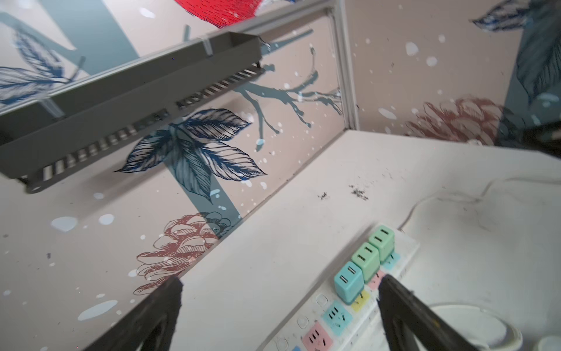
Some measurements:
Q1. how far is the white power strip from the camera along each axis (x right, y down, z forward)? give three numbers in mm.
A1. (120, 198, 287)

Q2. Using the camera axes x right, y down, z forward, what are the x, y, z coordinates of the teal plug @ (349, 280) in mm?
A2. (102, 149, 286)

